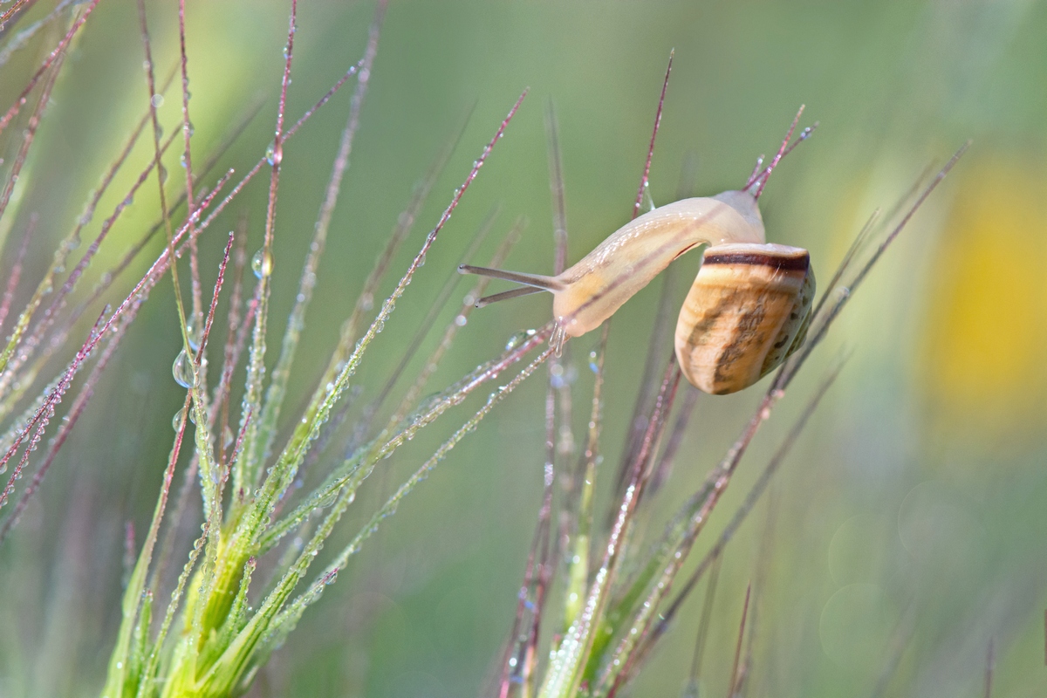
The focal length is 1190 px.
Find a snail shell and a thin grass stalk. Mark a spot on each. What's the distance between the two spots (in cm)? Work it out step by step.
Snail shell: at (743, 314), depth ≈ 8.2 cm
Thin grass stalk: at (347, 372), depth ≈ 6.4 cm
Difference in the image plane ≈ 2.5 cm
Depth difference = 8.2 - 6.4 = 1.8 cm
Distance = √(difference in the image plane² + depth difference²) = √(2.5² + 1.8²) = 3.1 cm
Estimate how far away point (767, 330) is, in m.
0.08
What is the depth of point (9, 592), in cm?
11.1
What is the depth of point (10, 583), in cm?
11.2
